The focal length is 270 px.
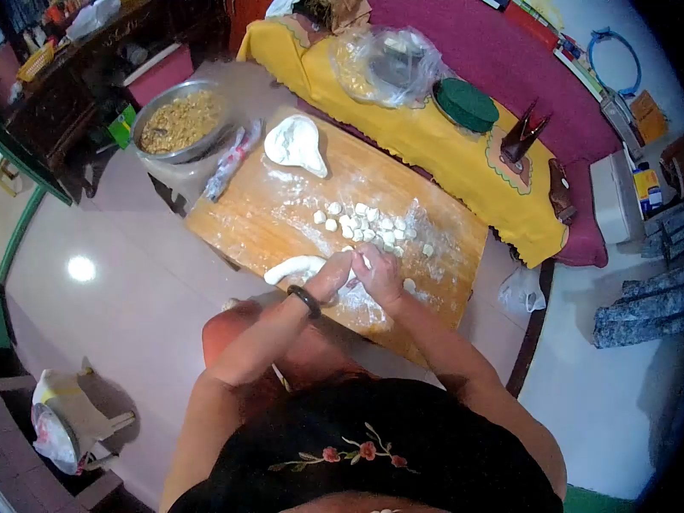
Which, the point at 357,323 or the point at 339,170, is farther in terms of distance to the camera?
the point at 339,170

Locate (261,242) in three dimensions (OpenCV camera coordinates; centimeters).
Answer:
(-17.4, -3.0, 55.7)

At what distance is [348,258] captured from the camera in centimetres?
45.3

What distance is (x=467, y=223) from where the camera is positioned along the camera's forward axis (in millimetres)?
678

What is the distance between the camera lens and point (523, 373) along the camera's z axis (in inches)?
39.97

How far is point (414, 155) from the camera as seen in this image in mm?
969

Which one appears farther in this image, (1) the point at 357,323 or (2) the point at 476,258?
(2) the point at 476,258

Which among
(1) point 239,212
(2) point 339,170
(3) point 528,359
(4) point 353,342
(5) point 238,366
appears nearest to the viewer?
(5) point 238,366

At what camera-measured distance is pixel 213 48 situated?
107.4cm

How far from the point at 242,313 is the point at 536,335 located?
141.8 cm

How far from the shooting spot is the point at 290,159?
57.8 cm

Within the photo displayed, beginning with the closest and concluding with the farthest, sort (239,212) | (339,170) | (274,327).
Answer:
(274,327), (239,212), (339,170)

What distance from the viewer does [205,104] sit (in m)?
0.548

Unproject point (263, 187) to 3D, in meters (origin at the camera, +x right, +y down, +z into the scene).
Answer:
(-0.183, -0.163, 0.589)

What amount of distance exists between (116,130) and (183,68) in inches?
23.80

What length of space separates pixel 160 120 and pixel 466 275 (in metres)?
0.897

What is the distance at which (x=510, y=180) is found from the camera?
85.2 centimetres

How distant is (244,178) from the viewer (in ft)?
1.915

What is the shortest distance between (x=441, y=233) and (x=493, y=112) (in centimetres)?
61.5

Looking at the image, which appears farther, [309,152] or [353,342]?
[309,152]

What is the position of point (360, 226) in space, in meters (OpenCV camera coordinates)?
(0.042, -0.067, 0.589)

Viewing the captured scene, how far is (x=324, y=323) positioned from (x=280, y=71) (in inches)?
37.27

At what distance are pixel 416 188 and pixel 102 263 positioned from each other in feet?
4.516
